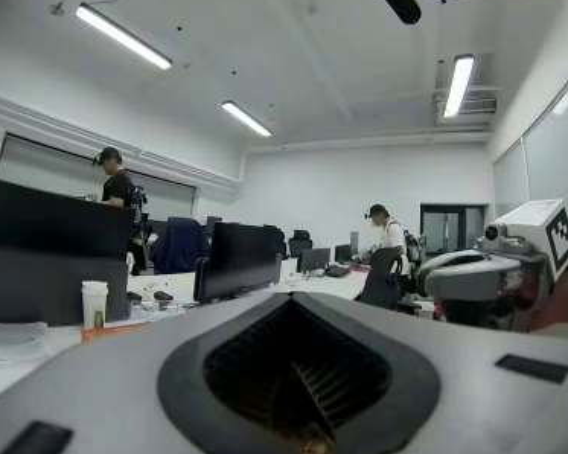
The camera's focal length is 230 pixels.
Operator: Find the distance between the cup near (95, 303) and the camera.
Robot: The camera is 662 millimetres from the cup near (95, 303).
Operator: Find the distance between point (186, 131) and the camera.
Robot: The camera is 4025 millimetres from point (186, 131).
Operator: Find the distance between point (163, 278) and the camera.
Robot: The camera is 1566 millimetres from point (163, 278).
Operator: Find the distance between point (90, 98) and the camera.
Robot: The camera is 2516 millimetres from point (90, 98).
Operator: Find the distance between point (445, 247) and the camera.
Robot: The camera is 3583 millimetres from point (445, 247).
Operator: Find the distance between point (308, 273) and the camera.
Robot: The camera is 2337 millimetres from point (308, 273).
